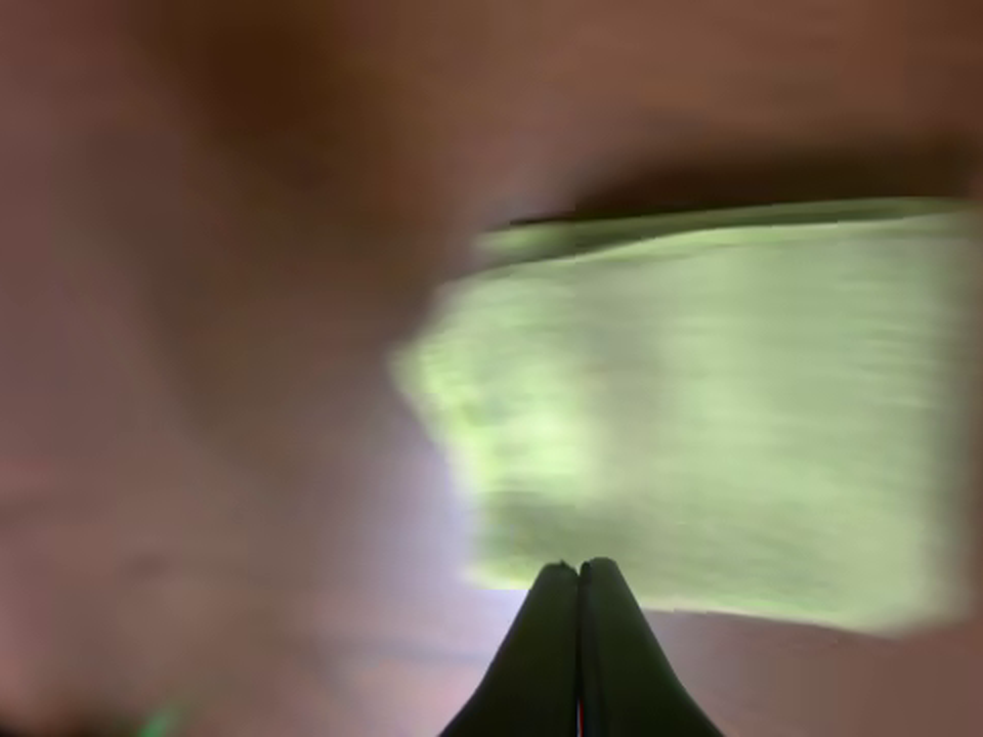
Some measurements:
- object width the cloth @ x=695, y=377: 19.7cm
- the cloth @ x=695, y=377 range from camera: 22.8cm
